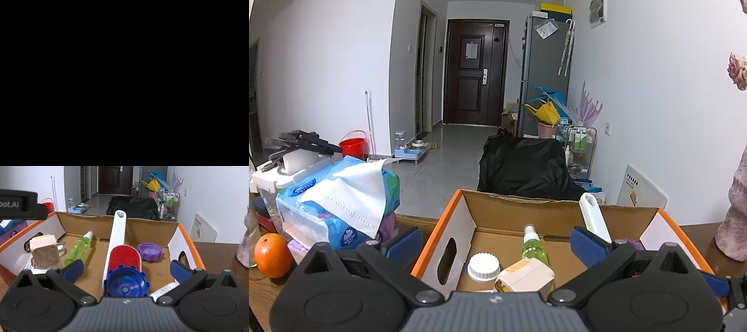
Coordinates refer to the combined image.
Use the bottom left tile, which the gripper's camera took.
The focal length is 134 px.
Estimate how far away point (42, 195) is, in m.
2.321
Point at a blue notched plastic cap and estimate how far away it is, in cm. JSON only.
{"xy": [126, 285], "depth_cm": 15.5}
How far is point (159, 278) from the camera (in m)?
0.229
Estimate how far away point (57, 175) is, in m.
2.152
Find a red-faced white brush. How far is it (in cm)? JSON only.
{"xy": [121, 257], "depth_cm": 19.9}
